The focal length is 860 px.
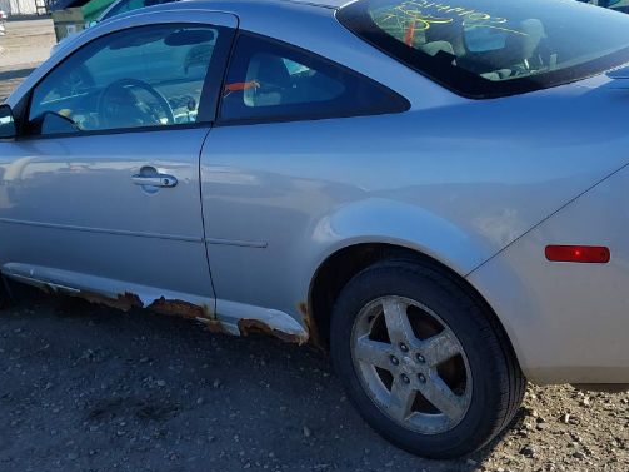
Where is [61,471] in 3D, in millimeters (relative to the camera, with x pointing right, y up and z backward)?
(-916, -855, -3235)

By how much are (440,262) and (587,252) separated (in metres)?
0.48

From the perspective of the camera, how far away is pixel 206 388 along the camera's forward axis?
12.2 ft

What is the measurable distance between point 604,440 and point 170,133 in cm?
200

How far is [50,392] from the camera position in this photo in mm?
3865

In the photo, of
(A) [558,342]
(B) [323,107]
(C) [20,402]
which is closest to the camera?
(A) [558,342]

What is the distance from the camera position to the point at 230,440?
10.8ft

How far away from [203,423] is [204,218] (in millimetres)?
814

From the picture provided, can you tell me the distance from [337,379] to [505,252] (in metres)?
1.34

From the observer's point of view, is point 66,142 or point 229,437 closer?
point 229,437

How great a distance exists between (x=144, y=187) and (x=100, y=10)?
44.6 feet

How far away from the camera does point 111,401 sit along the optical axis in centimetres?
371

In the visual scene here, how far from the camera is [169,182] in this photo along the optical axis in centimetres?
338

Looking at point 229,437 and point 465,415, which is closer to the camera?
point 465,415

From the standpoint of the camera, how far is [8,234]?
4.35 meters

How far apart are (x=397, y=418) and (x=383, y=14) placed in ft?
4.84

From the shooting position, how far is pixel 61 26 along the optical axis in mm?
16209

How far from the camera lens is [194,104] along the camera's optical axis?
3.45m

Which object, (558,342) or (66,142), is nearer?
(558,342)

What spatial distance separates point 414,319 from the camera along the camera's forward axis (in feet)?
9.49

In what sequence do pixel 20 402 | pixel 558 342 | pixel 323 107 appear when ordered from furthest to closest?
pixel 20 402, pixel 323 107, pixel 558 342

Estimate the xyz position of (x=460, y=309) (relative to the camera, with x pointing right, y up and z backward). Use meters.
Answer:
(0.45, -0.23, -2.64)

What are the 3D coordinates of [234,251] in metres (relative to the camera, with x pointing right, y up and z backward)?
(-0.30, -0.06, -3.26)
